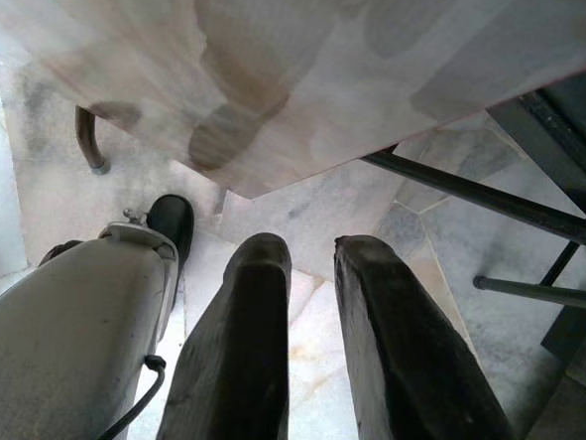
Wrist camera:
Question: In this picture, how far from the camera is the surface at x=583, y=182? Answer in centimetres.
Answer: 28.2 cm.

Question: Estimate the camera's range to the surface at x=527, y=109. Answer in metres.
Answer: 0.253 m.

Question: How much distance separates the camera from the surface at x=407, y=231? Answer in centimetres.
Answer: 68.5 cm.

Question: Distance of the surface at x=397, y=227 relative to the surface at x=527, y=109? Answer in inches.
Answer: 17.2 in.

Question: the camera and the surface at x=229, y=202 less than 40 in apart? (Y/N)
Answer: Y.

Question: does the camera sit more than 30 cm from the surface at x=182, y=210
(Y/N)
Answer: Y.

